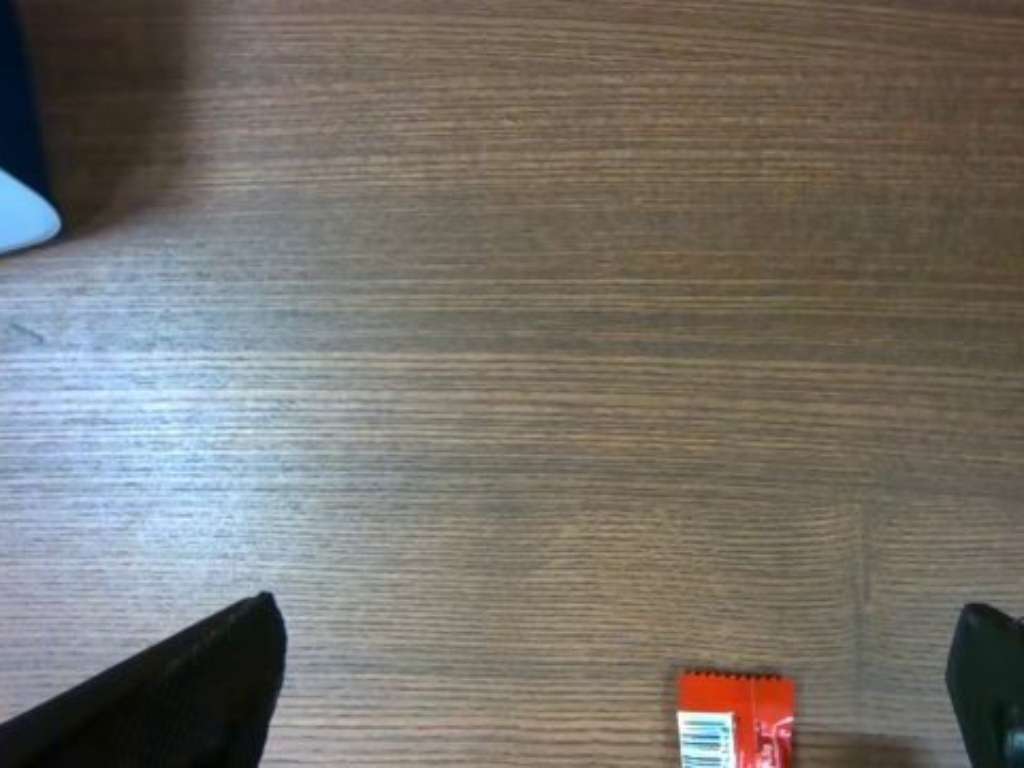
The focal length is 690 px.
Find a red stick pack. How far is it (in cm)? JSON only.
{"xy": [734, 705], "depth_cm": 20.5}
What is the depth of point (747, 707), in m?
0.205
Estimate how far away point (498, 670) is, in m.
0.212
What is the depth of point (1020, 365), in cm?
22.1
